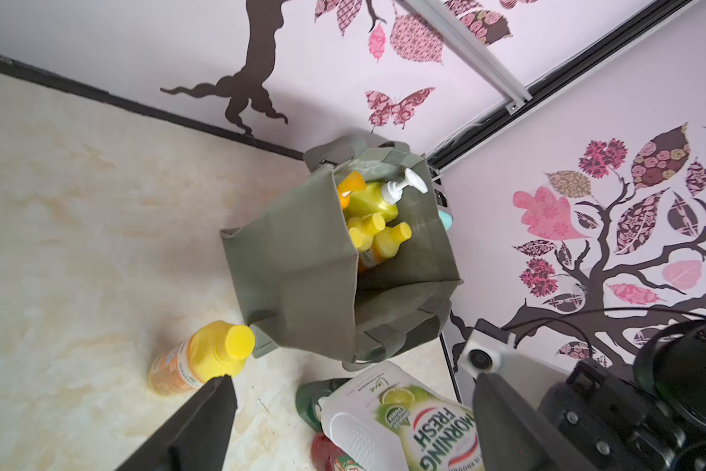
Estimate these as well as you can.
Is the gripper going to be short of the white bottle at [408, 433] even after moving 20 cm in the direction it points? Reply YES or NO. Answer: NO
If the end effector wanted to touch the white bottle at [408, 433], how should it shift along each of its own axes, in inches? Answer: right by 1.6 in, then down by 5.5 in, then forward by 2.8 in
